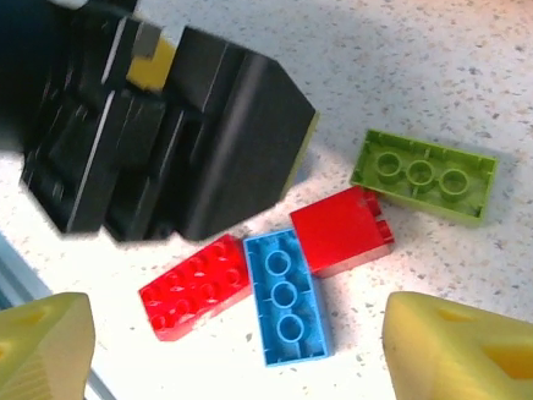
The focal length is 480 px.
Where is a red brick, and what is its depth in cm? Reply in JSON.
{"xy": [197, 286], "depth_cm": 26.1}
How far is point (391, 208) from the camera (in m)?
0.256
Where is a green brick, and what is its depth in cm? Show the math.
Pixel: (427, 176)
Edge pixels: (358, 160), (490, 193)
Span in pixels = √((490 − 358)² + (193 − 160)²) = 136 px
Actual span ≈ 6.4 cm
Distance from the camera = focal length × actual span ÷ span in pixels = 480 × 6.4 ÷ 136 = 22.6 cm
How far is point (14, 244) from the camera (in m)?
0.343
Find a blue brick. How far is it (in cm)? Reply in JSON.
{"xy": [286, 296], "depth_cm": 24.4}
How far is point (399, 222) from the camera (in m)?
0.252
